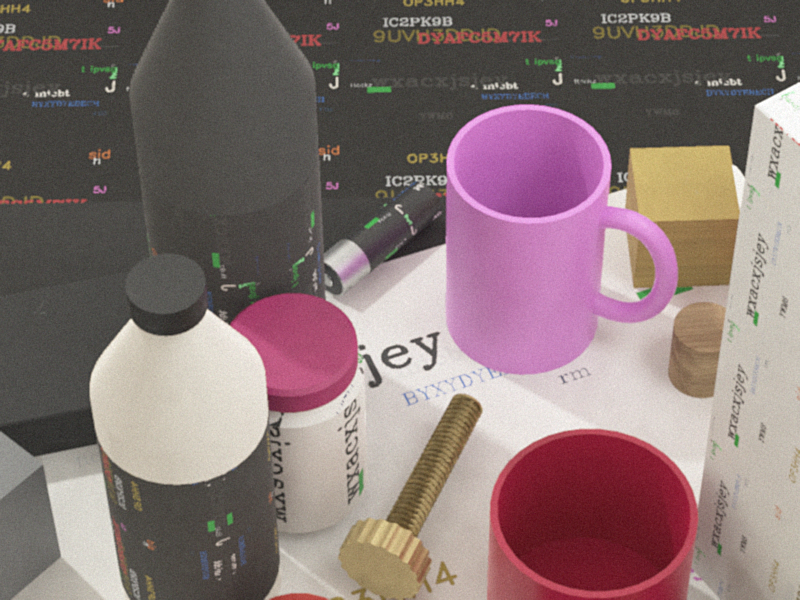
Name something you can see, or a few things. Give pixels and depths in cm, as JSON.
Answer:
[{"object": "cylinder", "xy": [696, 348], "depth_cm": 110.8}, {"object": "mug", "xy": [536, 265], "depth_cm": 108.4}]

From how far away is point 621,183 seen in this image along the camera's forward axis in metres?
2.41

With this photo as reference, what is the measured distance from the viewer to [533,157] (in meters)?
1.13

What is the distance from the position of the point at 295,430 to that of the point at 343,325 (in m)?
0.05

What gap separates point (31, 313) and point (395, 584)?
22.0cm

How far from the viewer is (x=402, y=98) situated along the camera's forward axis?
2.49 meters

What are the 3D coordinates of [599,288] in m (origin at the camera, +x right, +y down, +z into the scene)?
(0.092, -0.005, 1.135)

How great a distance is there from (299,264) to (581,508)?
16.1 cm

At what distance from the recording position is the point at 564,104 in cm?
248.4

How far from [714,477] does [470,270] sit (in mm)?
159

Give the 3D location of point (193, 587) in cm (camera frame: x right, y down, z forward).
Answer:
(-8.5, 11.8, 101.1)

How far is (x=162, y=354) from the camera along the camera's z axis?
92.7 cm

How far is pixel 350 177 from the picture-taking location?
2420mm

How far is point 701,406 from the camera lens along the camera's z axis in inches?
44.46

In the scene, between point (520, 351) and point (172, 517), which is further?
point (520, 351)

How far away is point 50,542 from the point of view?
3.492 feet

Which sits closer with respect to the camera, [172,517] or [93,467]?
[172,517]
